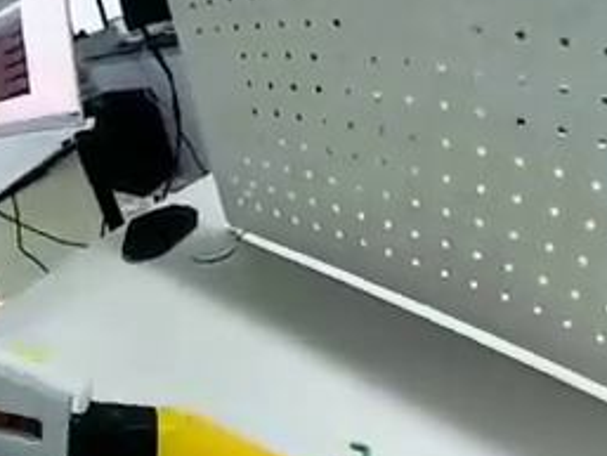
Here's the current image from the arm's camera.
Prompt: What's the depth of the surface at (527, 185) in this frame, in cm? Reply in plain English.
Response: The z-distance from the camera to the surface at (527, 185) is 28.6 centimeters.

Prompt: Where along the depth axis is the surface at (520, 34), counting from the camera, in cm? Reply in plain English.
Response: The distance between the lens and the surface at (520, 34) is 24.3 centimeters.

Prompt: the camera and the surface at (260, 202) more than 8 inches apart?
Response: yep

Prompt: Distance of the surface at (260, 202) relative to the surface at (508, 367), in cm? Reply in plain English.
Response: Going straight from the surface at (508, 367) to the surface at (260, 202) covers 27.4 centimeters.

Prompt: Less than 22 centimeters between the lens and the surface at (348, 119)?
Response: nope

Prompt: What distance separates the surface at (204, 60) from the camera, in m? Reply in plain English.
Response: The camera sees the surface at (204, 60) at a depth of 0.441 meters.

